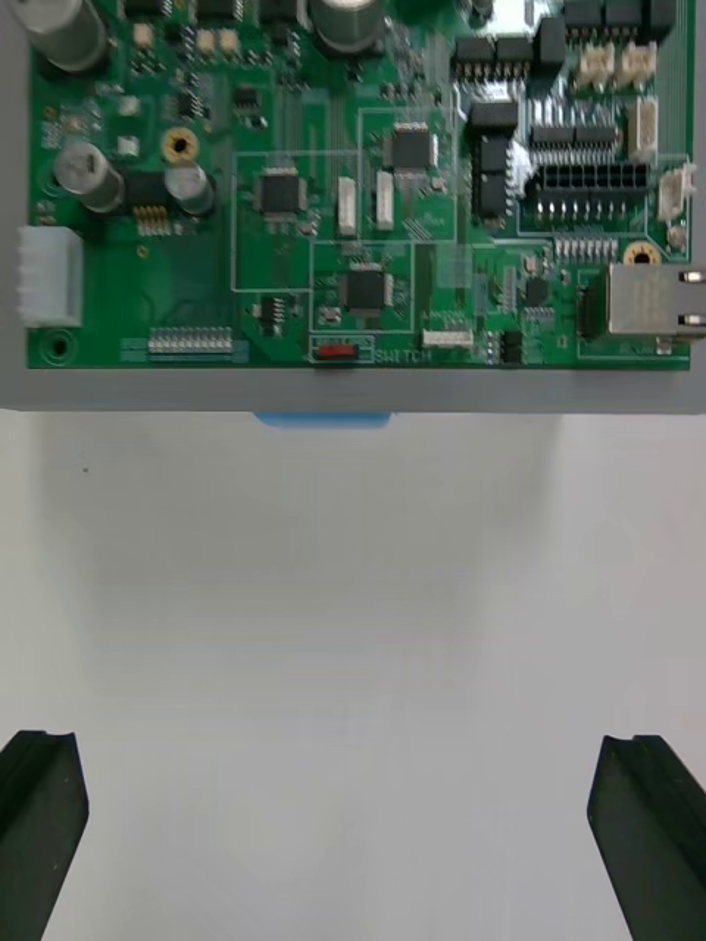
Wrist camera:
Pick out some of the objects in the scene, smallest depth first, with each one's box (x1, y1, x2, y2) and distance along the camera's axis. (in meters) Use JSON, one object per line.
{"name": "green circuit board", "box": [26, 0, 696, 371], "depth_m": 0.149}
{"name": "gray tray", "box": [0, 0, 706, 413], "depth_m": 0.151}

